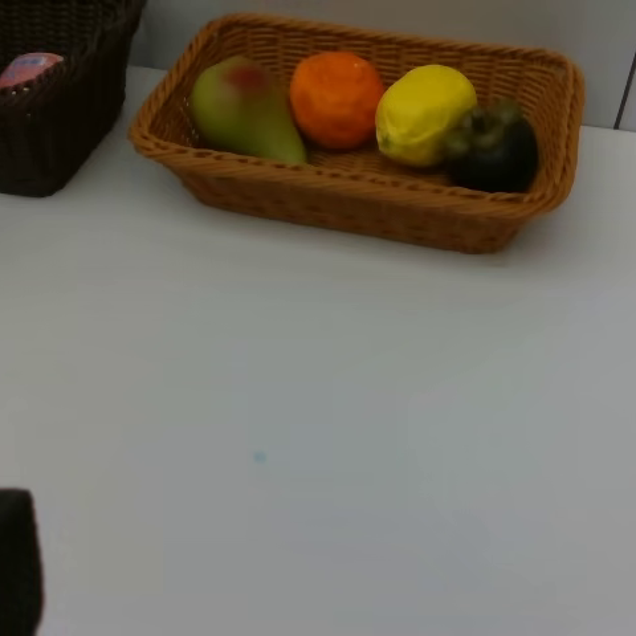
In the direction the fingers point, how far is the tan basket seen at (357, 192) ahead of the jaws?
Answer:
39.4 centimeters
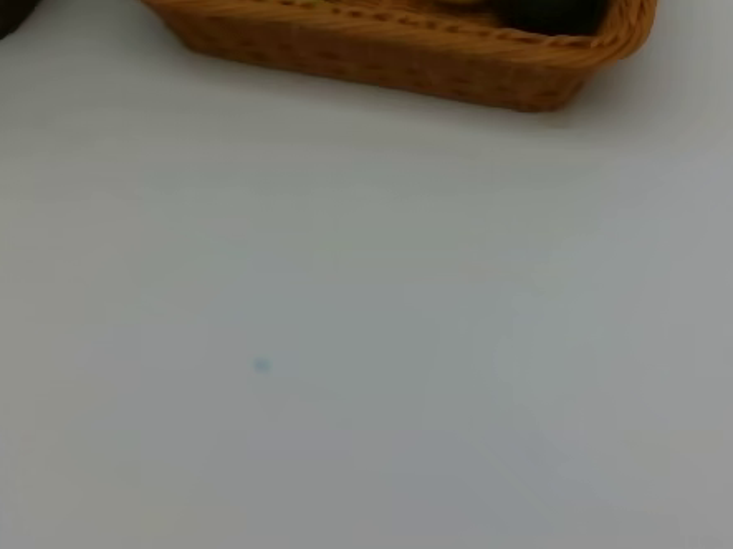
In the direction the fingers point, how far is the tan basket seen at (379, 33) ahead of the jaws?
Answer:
39.5 centimeters
